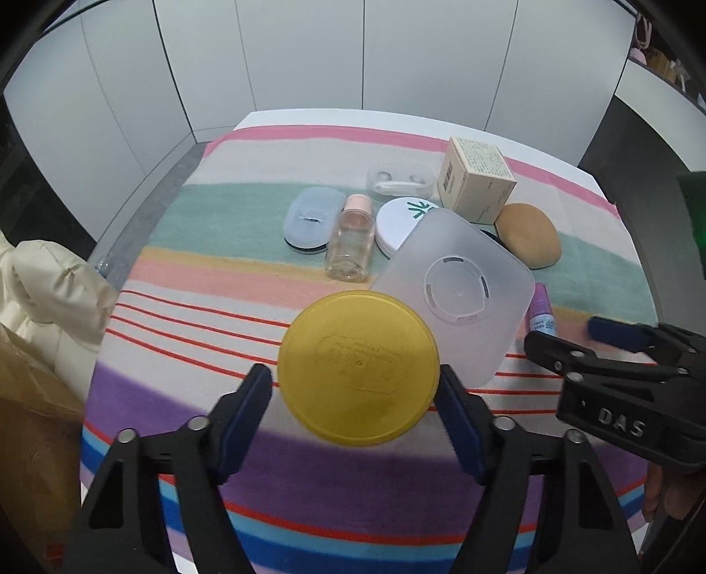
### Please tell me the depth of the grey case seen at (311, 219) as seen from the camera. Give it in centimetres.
18.2 centimetres

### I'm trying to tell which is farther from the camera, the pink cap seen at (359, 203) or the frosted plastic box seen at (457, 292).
the pink cap

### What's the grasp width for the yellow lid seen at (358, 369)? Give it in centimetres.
5.6 centimetres

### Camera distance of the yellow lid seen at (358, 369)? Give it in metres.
0.088 metres

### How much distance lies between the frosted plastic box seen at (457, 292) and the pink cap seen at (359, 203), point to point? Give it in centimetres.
9.2 centimetres

